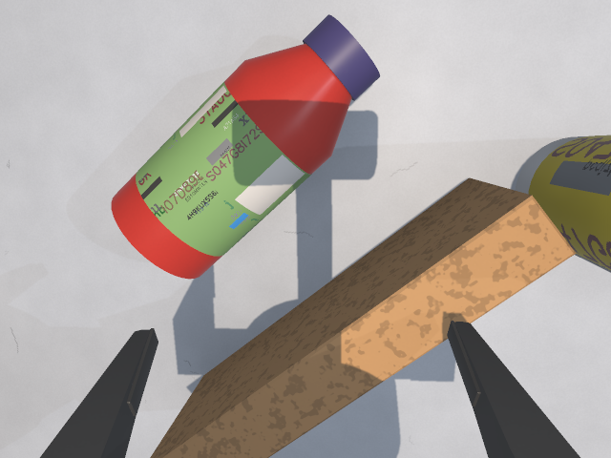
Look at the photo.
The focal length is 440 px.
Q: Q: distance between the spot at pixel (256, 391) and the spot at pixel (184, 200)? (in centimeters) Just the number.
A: 7.2
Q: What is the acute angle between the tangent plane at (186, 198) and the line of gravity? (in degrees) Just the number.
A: 88
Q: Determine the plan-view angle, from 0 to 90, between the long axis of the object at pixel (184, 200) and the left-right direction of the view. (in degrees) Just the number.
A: 43
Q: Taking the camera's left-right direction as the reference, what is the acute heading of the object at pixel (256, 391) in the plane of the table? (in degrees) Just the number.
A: 39
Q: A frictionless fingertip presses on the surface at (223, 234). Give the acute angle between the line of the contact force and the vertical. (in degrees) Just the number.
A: 51
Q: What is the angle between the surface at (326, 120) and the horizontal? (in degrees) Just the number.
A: 51
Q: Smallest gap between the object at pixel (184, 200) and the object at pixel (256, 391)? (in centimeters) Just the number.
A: 4.1
